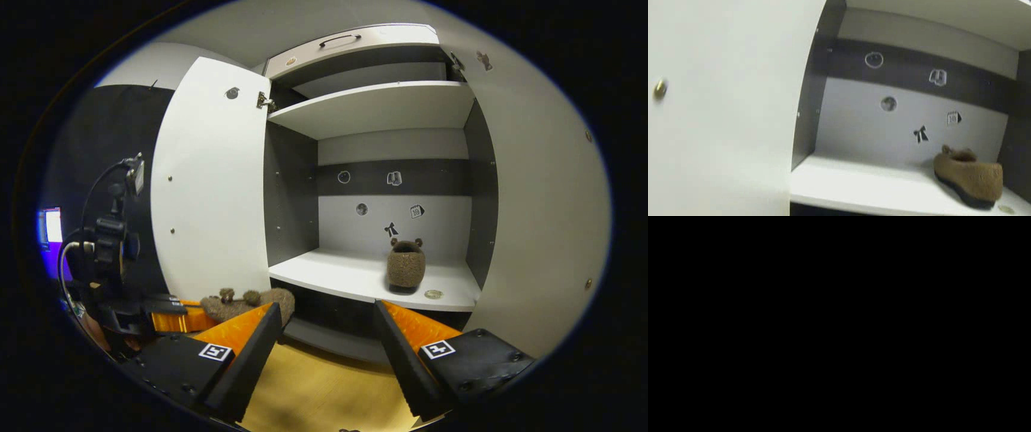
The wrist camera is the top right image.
Relative to the camera, the shoe cabinet located at (929, 103) sits at a depth of twenty-two inches.
Seen from the camera, the spot at pixel (811, 60) lies at a depth of sixteen inches.
Along the camera's viewing axis, the spot at pixel (701, 129) is five inches out.
The distance between the lens and the shelf located at (896, 187) is fifteen inches.
The nearer to the camera, of the spot at pixel (870, 162) and the spot at pixel (817, 191), is the spot at pixel (817, 191).
